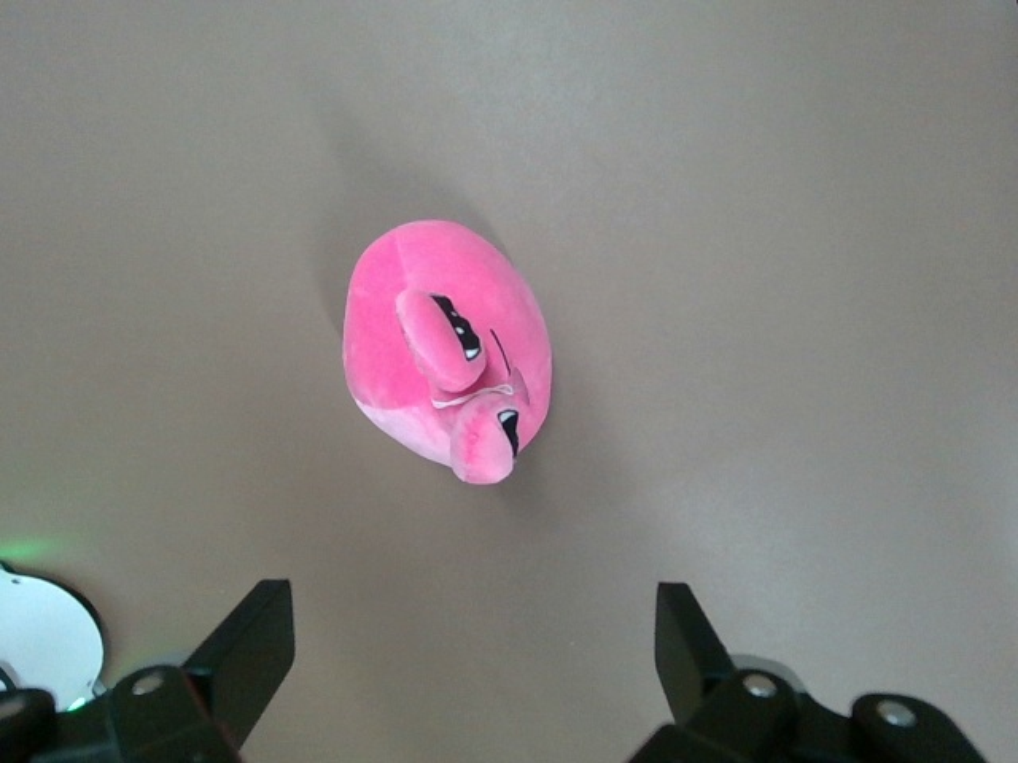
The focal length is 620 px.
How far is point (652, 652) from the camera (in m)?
0.582
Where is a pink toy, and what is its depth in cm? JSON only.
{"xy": [447, 348], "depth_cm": 32.6}
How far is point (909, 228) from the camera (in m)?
0.479
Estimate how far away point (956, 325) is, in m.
0.495
